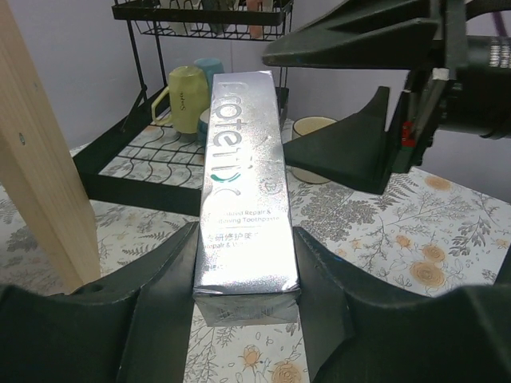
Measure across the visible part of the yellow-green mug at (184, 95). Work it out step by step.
Physical span ≈ 11.7 cm
Endpoints: (171, 123), (199, 68)
Span in pixels = √((199 − 171)² + (123 − 68)²) = 62 px
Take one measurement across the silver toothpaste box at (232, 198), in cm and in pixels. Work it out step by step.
Physical span ≈ 4.1 cm
Endpoints: (202, 198), (287, 198)
Span in pixels = 287 − 202 = 85 px
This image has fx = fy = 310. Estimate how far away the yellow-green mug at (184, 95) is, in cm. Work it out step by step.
Depth = focal length × physical span ÷ span in pixels = 310 × 11.7 ÷ 62 = 58.5 cm
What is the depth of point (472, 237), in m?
0.436
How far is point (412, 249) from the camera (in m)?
0.418
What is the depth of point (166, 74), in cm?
69.9
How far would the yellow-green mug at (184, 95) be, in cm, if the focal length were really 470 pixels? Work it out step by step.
Depth = focal length × physical span ÷ span in pixels = 470 × 11.7 ÷ 62 = 88.7 cm
